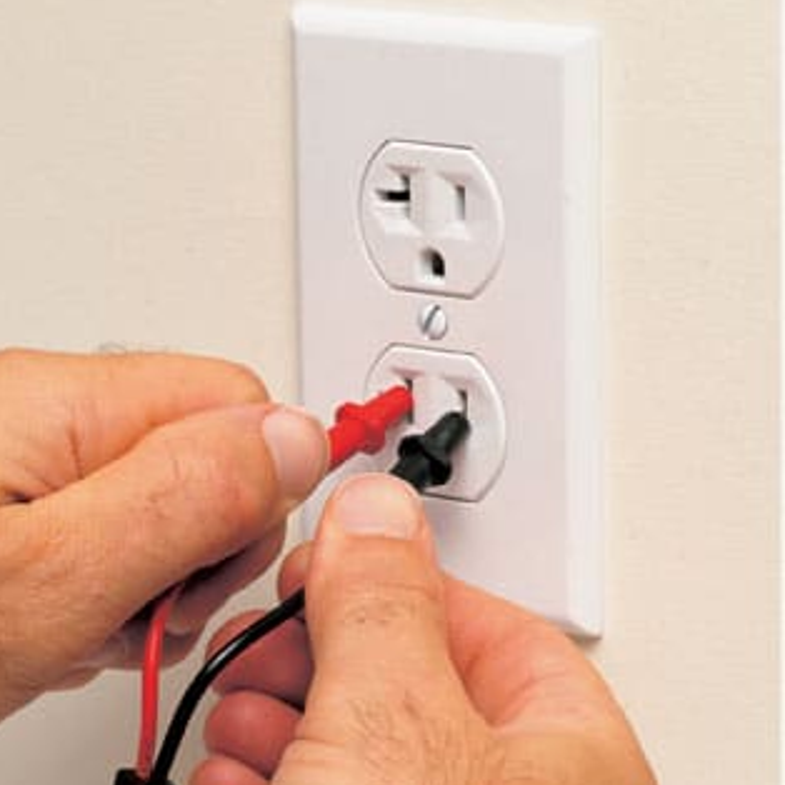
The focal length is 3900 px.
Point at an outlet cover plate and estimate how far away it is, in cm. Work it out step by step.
Location: (508, 313)
Edge pixels: (408, 13), (558, 623)
Apparent size = √((558 - 408)² + (623 - 13)²) = 628 px
Real size ≈ 11.4 cm
Distance from the camera = focal length × real size / apparent size = 3900 × 11.4 / 628 = 70.8 cm
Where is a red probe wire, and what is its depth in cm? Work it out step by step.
Location: (341, 446)
Edge pixels: (136, 771), (396, 386)
Apparent size = √((396 - 136)² + (771 - 386)²) = 465 px
Real size ≈ 8.5 cm
Distance from the camera = focal length × real size / apparent size = 3900 × 8.5 / 465 = 71.3 cm
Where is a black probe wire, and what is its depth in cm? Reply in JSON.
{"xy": [416, 471], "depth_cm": 71.3}
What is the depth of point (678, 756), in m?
0.705
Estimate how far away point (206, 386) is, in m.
0.715
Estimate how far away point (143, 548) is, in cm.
69.3
